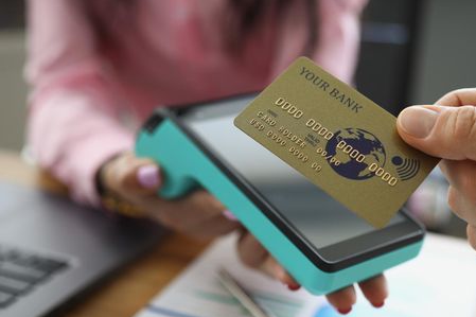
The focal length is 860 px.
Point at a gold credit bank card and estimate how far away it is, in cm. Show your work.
Pixel: (336, 140)
Endpoints: (262, 91), (410, 193)
Apparent span = √((410 - 262)² + (193 - 91)²) = 180 px
Physical span ≈ 8.2 cm
Depth = focal length × physical span / apparent span = 860 × 8.2 / 180 = 39.2 cm
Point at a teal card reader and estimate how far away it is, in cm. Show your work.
Pixel: (271, 197)
Endpoints: (148, 119), (390, 267)
Apparent span = √((390 - 148)² + (267 - 119)²) = 284 px
Physical span ≈ 15.5 cm
Depth = focal length × physical span / apparent span = 860 × 15.5 / 284 = 46.9 cm
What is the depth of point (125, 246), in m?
0.567
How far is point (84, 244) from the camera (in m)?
0.560
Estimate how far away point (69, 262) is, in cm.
53.0
